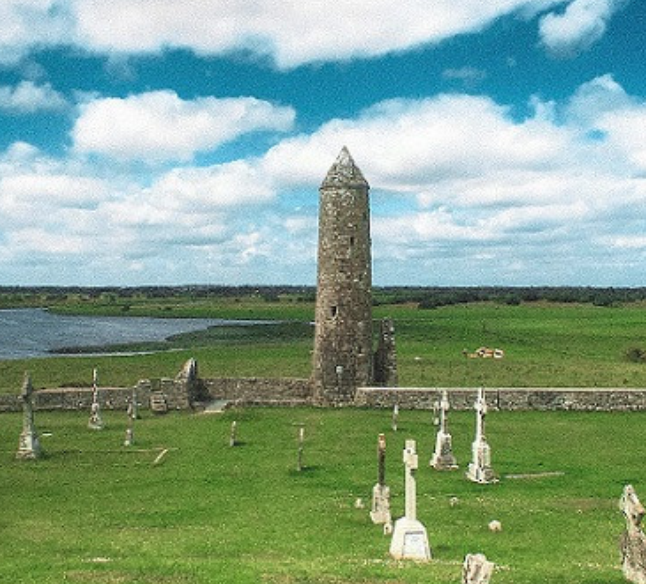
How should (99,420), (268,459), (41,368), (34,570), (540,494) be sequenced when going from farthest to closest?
(41,368) → (99,420) → (268,459) → (540,494) → (34,570)

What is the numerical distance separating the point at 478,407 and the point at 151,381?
17817mm

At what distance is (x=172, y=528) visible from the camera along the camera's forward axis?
15204mm

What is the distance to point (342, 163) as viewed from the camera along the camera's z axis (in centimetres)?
3442

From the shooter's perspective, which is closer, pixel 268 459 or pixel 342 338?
pixel 268 459

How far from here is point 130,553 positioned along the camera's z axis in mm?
13204

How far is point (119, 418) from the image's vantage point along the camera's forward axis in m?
31.1

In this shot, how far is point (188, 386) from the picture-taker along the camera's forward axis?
109ft

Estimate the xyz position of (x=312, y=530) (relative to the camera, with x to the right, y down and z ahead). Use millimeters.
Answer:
(-217, 4988, 14941)

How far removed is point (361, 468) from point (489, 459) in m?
3.75

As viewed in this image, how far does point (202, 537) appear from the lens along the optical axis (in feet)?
47.4

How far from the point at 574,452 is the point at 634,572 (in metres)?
12.6

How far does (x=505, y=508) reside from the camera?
1643cm

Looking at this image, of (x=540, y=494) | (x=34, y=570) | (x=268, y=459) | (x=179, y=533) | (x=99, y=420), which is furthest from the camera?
(x=99, y=420)

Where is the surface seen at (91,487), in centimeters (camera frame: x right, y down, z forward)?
(-616, 523, 1926)

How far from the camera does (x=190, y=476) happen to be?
20.2 metres

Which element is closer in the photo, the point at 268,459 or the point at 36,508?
the point at 36,508

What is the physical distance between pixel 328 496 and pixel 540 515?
515cm

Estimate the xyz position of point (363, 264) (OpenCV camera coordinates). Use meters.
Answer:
(1.95, -1.26, 34.33)

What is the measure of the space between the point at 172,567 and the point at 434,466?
10658mm

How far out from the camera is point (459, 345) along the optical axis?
230ft

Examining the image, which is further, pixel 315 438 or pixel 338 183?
pixel 338 183

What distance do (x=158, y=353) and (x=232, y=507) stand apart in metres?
54.2
